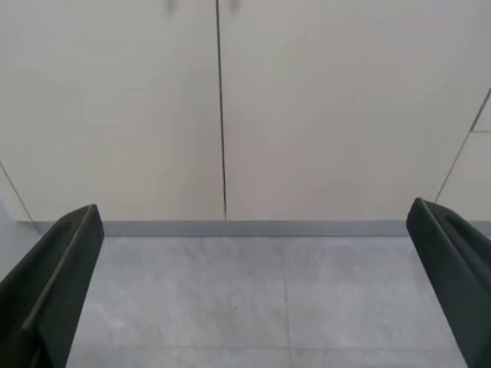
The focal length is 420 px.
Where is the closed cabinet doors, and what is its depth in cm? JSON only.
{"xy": [331, 103], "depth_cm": 68.5}
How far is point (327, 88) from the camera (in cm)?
66.5
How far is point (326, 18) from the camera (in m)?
0.58
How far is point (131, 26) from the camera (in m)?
0.59
